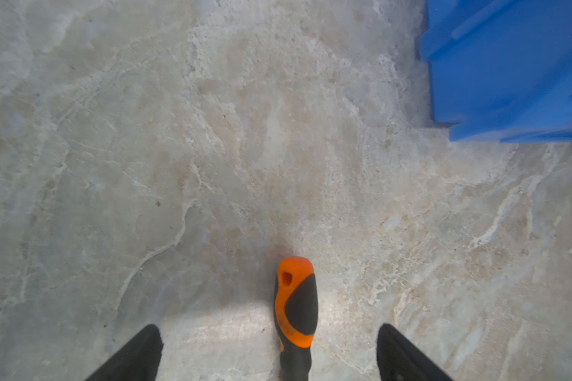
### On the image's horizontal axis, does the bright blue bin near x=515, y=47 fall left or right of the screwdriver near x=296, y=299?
right

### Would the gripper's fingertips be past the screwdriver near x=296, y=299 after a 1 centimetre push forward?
nope

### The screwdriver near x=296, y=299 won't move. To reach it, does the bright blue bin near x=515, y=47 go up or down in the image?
down

